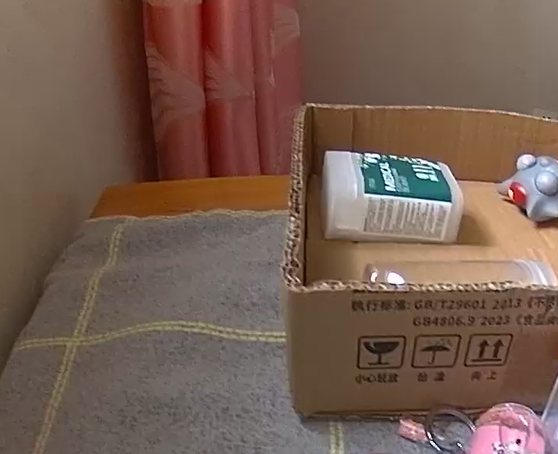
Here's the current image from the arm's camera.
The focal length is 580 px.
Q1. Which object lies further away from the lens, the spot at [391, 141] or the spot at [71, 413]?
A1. Of the spot at [391, 141] and the spot at [71, 413], the one farther from the camera is the spot at [391, 141].

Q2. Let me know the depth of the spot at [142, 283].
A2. In this image, the depth of the spot at [142, 283] is roughly 14.1 inches.

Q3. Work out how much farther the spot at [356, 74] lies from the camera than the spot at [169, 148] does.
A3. The depth gap between the spot at [169, 148] and the farther spot at [356, 74] is 25.3 inches.

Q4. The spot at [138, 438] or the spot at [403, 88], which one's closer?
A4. Between the spot at [403, 88] and the spot at [138, 438], the one that comes first in depth is the spot at [138, 438].

